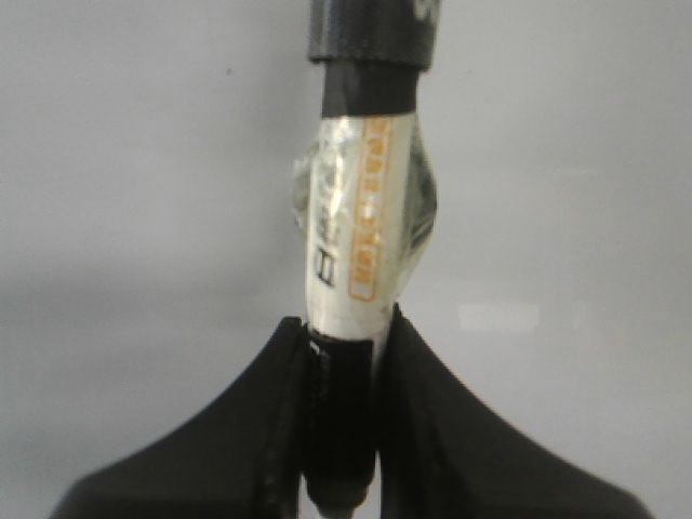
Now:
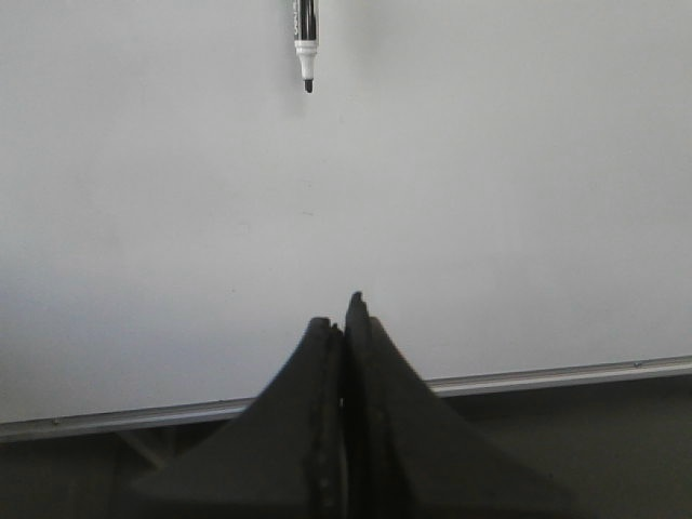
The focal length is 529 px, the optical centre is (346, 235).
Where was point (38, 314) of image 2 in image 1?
out of view
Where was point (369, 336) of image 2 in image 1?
on the gripper
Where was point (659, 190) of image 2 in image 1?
out of view
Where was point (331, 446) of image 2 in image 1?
on the gripper
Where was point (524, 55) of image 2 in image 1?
out of view
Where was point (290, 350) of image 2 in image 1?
out of view
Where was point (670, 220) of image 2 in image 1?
out of view
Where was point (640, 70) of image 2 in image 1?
out of view
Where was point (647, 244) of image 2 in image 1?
out of view
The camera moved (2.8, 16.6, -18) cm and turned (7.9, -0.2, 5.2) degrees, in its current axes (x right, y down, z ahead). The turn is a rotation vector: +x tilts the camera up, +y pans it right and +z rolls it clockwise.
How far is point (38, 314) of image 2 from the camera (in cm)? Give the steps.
Match in image 1: out of view, so can't triangulate
Depth: about 40.6 cm
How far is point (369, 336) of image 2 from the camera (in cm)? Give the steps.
Match in image 1: it moves with the camera, so can't triangulate
Depth: about 10.7 cm
